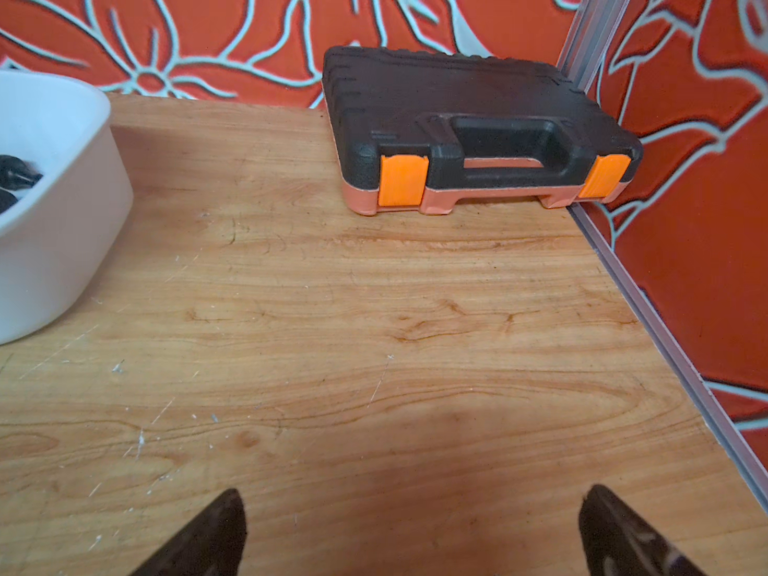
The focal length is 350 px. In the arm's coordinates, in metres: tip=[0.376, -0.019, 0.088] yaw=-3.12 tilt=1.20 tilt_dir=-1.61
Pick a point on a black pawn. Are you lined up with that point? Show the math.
Black pawn: at (7, 171)
Where the gripper would land, going straight down: (390, 558)
Gap right in the picture ≈ -0.270 m
Gap up in the picture ≈ 0.192 m
Picture right, in the arm's axes = (cos(yaw), sin(yaw)) = (cos(-3.12), sin(-3.12)) = (-1.000, -0.022)
Picture up, in the arm's axes = (-sin(yaw), cos(yaw)) = (0.022, -1.000)
Move = gap right * picture right + gap up * picture up = -0.270 * (-1.000, -0.022) + 0.192 * (0.022, -1.000) = (0.274, -0.186) m
New position = tip + move = (0.376, -0.019) + (0.274, -0.186) = (0.650, -0.205) m
Distance to move = sqrt(0.274^2 + (-0.186)^2) = 0.331 m
Lined up (within 0.02 m)? 0.331 >= 0.02, so no
